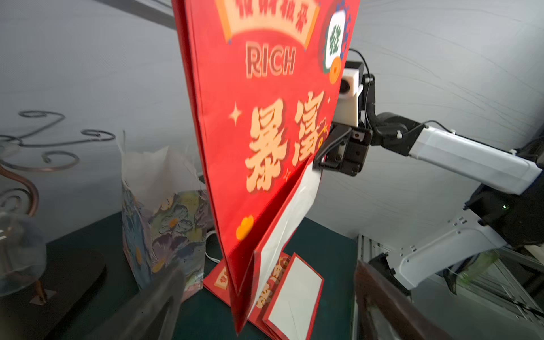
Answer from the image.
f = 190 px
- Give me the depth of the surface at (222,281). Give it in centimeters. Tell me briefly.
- Close to 46.7 centimetres.
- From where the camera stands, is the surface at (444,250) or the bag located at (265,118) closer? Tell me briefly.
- The bag located at (265,118) sits closer.
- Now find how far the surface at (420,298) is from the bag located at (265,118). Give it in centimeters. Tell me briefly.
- Around 76.7 centimetres, point to point.
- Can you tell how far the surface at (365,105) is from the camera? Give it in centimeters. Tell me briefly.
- 28.4 centimetres or so.
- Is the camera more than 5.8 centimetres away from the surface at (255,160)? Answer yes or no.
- yes
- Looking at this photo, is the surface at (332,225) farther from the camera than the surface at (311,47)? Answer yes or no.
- yes
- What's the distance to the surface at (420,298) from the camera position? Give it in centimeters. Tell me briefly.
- Close to 56.8 centimetres.
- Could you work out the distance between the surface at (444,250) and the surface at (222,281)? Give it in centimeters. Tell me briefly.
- approx 48.6 centimetres
